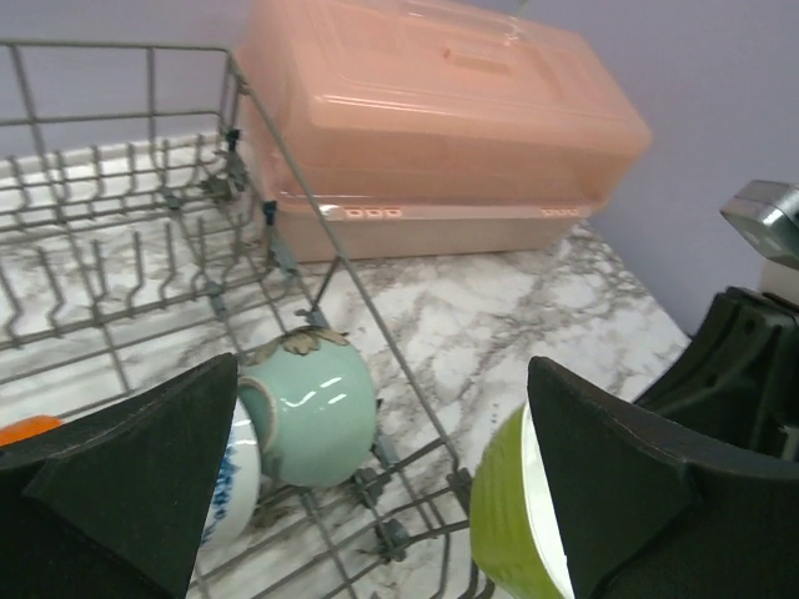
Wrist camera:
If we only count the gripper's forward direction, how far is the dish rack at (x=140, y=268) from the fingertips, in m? roughly 0.229 m
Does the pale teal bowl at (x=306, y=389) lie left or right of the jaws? left
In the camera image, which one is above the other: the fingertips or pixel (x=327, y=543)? the fingertips
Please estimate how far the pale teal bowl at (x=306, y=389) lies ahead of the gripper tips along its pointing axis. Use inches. roughly 3.2 in
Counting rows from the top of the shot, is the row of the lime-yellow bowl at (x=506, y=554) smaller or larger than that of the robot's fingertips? larger
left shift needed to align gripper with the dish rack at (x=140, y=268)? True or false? true
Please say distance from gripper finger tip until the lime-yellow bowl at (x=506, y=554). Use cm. roughly 11.6 cm
